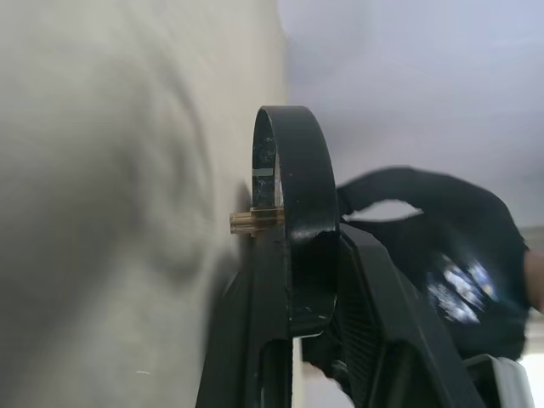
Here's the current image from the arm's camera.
What's the depth of the point at (308, 189) in this frame?
[A] 15.8 centimetres
[B] 8.7 centimetres
[C] 4.8 centimetres
[D] 2.6 centimetres
Answer: [B]
Determine whether the point at (265, 213) is located at a distance greater than 30 centimetres from the camera.
[A] Yes
[B] No
Answer: [B]
between the point at (120, 78) and the point at (524, 49) which is further from camera
[A] the point at (120, 78)
[B] the point at (524, 49)
Answer: [B]
Can you estimate how far the point at (308, 189) is from the point at (438, 202)?
[A] 46.4 centimetres
[B] 91.4 centimetres
Answer: [B]
What's the z-distance of the point at (453, 286) from the camera?
[A] 57.6 centimetres
[B] 83.6 centimetres
Answer: [B]
What's nearer the camera in this picture, the point at (15, 168) or the point at (438, 202)?
[A] the point at (438, 202)
[B] the point at (15, 168)
Answer: [B]
Roughly how far is the point at (120, 78) from the point at (15, 168) in the actual scene?
[A] 2.6 centimetres
[B] 1.3 centimetres
[C] 9.9 centimetres
[D] 5.1 centimetres
Answer: [D]
